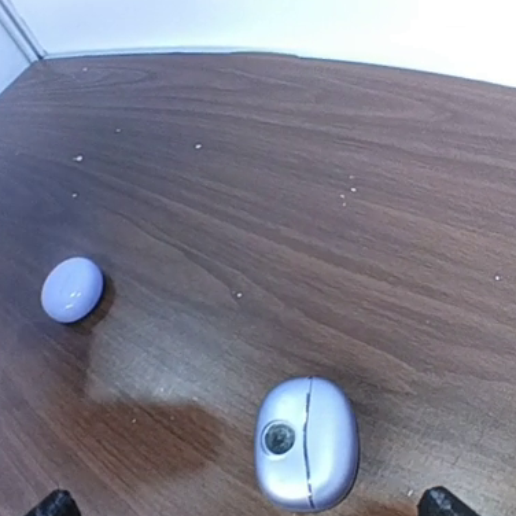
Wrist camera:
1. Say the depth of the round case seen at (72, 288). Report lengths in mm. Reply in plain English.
From the viewpoint of this photo, the round case seen at (72, 288) is 303mm away.
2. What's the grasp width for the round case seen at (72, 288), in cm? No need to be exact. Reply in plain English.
The round case seen at (72, 288) measures 5cm across.
